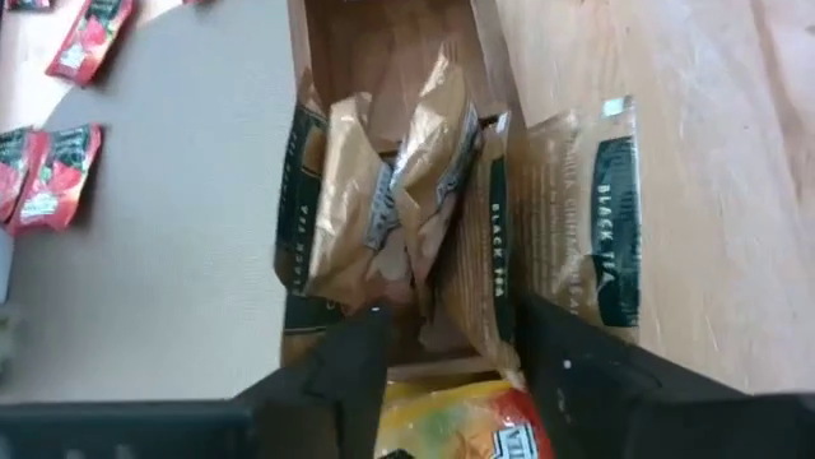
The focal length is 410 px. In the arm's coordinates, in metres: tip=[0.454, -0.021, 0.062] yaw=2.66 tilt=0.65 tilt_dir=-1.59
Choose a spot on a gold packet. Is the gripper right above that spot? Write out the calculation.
Gold packet: pixel (427, 172)
Where the gripper would land: (450, 306)
Gap right in the picture ≈ -0.001 m
Gap up in the picture ≈ 0.032 m
Picture right, in the arm's axes = (cos(yaw), sin(yaw)) = (cos(2.66), sin(2.66)) = (-0.886, 0.463)
Picture up, in the arm's axes = (-sin(yaw), cos(yaw)) = (-0.463, -0.886)
Move = gap right × picture right + gap up × picture up = -0.001 × (-0.886, 0.463) + 0.032 × (-0.463, -0.886) = (-0.014, -0.029) m
Target = tip + move = (0.454, -0.021) + (-0.014, -0.029) = (0.440, -0.050) m
Length of the move = √((-0.014)² + (-0.029)²) = 0.032 m
Lined up (within 0.02 m)? 0.032 ≥ 0.02, so no
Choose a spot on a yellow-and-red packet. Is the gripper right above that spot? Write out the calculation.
Yellow-and-red packet: pixel (465, 427)
Where the gripper would land: (450, 306)
Gap right in the picture ≈ 0.000 m
Gap up in the picture ≈ -0.034 m
Picture right, in the arm's axes = (cos(yaw), sin(yaw)) = (cos(2.66), sin(2.66)) = (-0.886, 0.463)
Picture up, in the arm's axes = (-sin(yaw), cos(yaw)) = (-0.463, -0.886)
Move = gap right × picture right + gap up × picture up = 0.000 × (-0.886, 0.463) + (-0.034) × (-0.463, -0.886) = (0.016, 0.030) m
Target = tip + move = (0.454, -0.021) + (0.016, 0.030) = (0.470, 0.009) m
Length of the move = √(0.016² + 0.030²) = 0.034 m
Lined up (within 0.02 m)? 0.034 ≥ 0.02, so no
